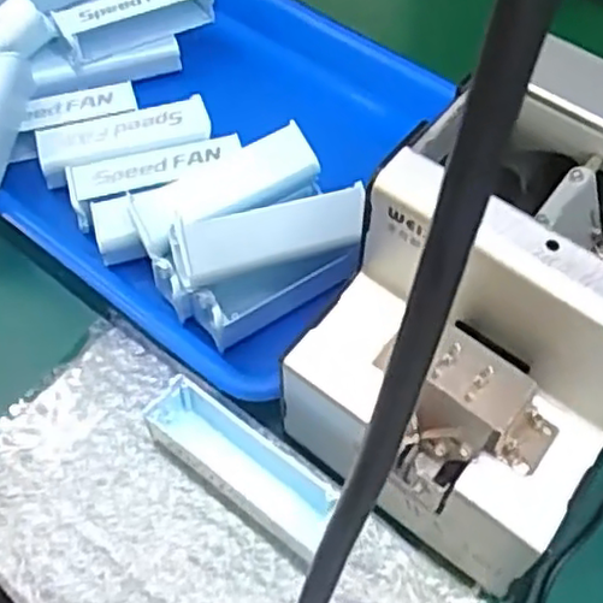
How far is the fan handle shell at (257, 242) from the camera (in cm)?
39.5
